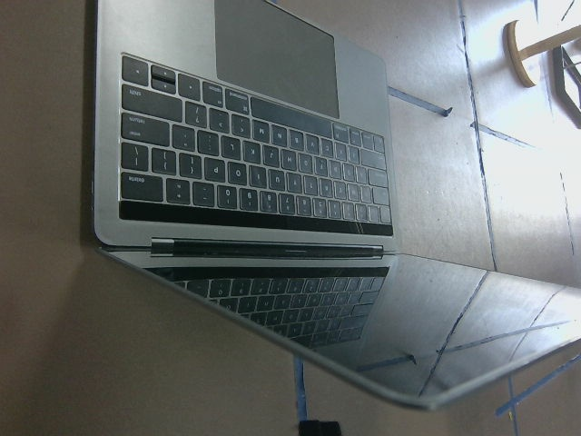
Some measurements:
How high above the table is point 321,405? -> 0.0 centimetres
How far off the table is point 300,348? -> 17.3 centimetres
